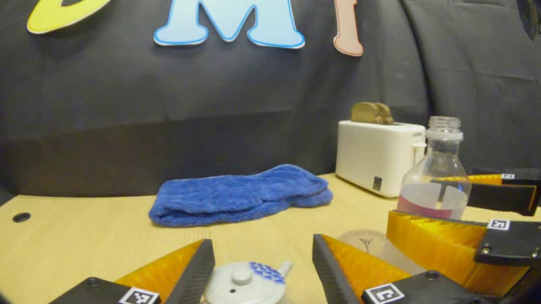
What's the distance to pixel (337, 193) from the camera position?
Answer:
48.9 centimetres
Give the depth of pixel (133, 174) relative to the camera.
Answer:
43.2 centimetres
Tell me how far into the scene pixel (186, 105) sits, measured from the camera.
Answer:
44.9 centimetres
